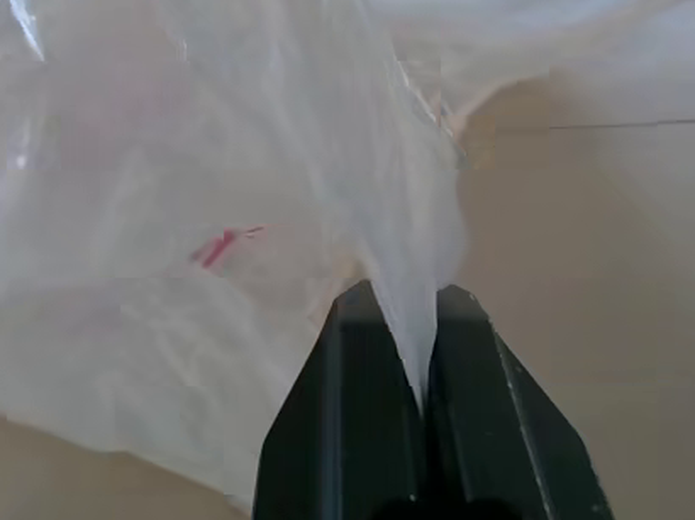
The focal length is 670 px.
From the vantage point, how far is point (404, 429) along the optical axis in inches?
2.47

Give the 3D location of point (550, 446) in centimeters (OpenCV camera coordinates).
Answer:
(1.9, 1.8, 6.3)

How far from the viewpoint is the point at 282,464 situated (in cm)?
6.1

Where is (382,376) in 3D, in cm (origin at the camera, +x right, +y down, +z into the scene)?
(0.3, 1.2, 6.7)

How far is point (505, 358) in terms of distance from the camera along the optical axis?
0.072m

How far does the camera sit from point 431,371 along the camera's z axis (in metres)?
0.071

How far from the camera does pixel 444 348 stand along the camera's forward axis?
0.236 feet

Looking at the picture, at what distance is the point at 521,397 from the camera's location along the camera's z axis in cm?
6.8

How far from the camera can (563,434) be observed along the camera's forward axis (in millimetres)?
65

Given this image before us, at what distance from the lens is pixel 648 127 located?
266 mm

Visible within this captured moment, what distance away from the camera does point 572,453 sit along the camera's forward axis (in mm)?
64

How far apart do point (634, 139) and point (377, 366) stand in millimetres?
228

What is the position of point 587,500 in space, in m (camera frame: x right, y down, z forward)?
(0.021, 0.022, 0.060)
